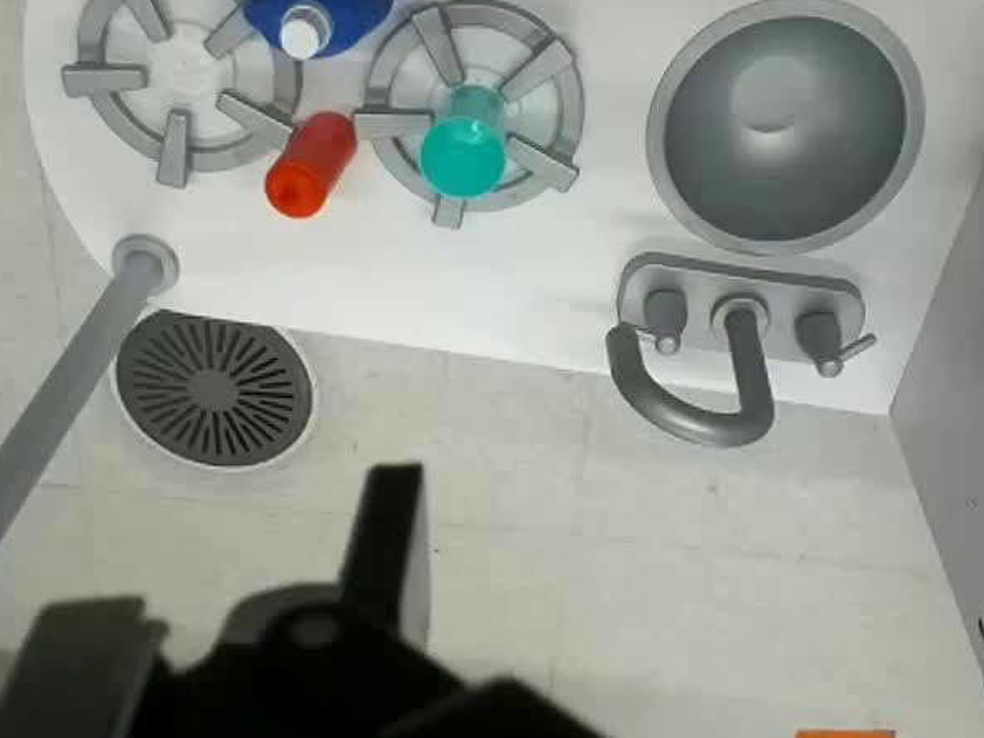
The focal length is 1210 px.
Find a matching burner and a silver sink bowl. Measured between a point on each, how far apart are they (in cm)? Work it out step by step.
Matching burner: at (473, 42), depth ≈ 69.5 cm
Silver sink bowl: at (788, 99), depth ≈ 72.4 cm
Gap across the image ≈ 18.9 cm
Depth gap = 72.4 - 69.5 = 2.9 cm
Total distance = sqrt(gap across the image^2 + depth gap^2) = sqrt(18.9^2 + 2.9^2) = 19.1 cm
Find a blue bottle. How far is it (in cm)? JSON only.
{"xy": [319, 4], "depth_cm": 59.0}
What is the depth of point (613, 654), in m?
1.50
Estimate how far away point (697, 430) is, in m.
0.64
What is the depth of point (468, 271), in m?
0.78
